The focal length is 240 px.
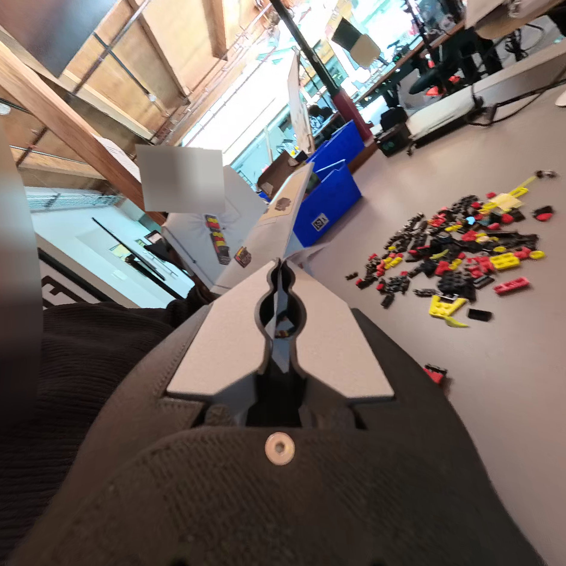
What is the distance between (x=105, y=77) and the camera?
3528mm

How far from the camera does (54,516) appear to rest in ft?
0.144

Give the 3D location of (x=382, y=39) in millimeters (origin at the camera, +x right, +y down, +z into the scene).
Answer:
(1723, -4238, 4197)

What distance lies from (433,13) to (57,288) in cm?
262.3

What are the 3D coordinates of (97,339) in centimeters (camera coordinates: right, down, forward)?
(-25.1, 7.6, 32.4)

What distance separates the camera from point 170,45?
4033 mm

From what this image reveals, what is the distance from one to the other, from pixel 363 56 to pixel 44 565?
3.287 m

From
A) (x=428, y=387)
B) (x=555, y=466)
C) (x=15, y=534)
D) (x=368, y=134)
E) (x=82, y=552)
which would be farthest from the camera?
(x=368, y=134)

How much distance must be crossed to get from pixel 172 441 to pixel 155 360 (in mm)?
29

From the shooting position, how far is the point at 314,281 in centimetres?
11.1

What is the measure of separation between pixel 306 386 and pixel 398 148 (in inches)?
31.30

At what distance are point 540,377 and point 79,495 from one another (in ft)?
0.777

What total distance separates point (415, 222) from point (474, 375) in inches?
10.12

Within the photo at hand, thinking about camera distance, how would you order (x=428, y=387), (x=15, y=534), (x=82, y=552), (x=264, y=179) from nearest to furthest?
(x=82, y=552)
(x=428, y=387)
(x=15, y=534)
(x=264, y=179)

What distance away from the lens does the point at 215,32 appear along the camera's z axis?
186.91 inches

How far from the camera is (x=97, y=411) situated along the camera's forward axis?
23.7 cm

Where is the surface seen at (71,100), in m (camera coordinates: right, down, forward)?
(-2.543, -2.190, 2.869)

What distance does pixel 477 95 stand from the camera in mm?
557

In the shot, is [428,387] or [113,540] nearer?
[113,540]

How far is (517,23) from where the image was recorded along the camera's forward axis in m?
0.295

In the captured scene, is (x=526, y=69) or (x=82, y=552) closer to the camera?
(x=82, y=552)

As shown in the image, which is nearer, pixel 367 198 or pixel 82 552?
pixel 82 552

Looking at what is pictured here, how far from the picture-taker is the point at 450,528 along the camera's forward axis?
4.0 cm
